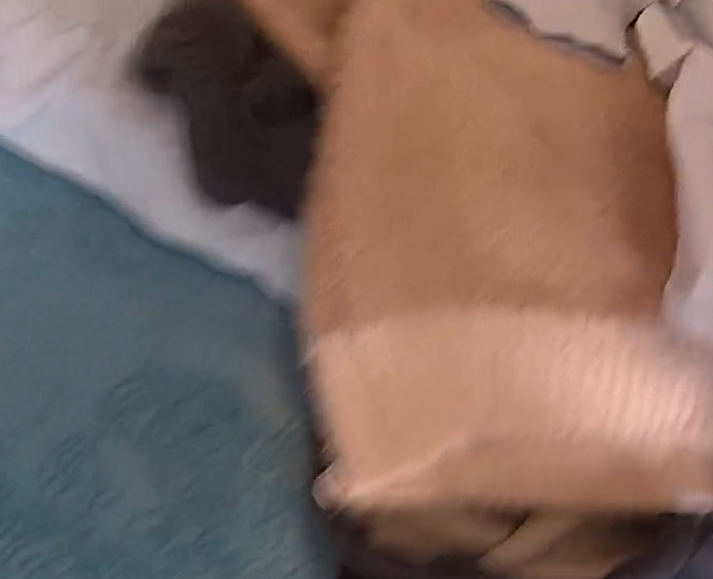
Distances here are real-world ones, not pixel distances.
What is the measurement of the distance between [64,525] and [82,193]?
4.74 inches

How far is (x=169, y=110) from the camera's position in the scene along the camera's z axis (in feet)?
0.814

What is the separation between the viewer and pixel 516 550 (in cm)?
21.6

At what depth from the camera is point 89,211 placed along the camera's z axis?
22.3 centimetres

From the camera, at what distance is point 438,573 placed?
8.63 inches

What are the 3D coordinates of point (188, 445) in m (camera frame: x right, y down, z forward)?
(-0.063, 0.055, 0.221)

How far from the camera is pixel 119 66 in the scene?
239 mm

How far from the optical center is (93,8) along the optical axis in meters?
0.240

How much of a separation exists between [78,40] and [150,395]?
151mm

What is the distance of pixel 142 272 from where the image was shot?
0.745 ft

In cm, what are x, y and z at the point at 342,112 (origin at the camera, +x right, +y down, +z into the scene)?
(-0.7, -6.8, 23.6)

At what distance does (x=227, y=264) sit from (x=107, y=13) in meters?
0.130

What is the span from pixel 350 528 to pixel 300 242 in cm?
12.0

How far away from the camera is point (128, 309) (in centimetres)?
22.2

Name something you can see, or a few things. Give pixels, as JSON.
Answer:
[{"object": "beige sweater", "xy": [495, 220]}]
